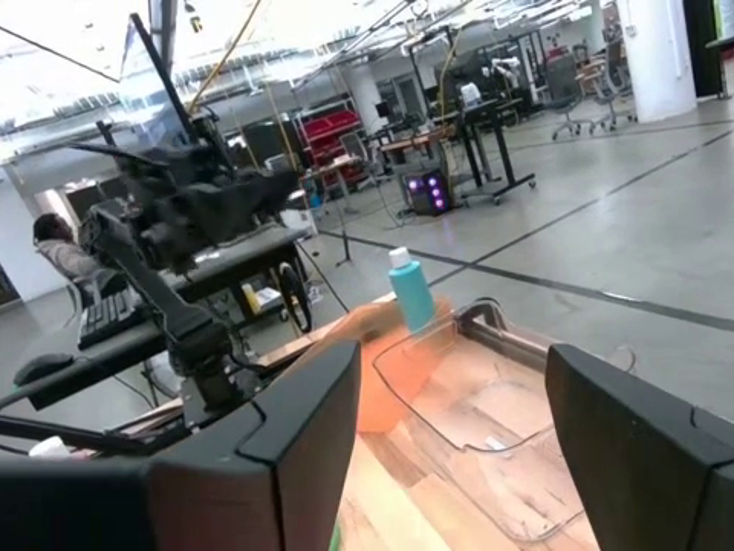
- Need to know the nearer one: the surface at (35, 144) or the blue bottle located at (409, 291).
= blue bottle located at (409, 291)
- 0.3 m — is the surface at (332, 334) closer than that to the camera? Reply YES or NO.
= NO
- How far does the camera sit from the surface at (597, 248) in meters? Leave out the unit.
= 3.11
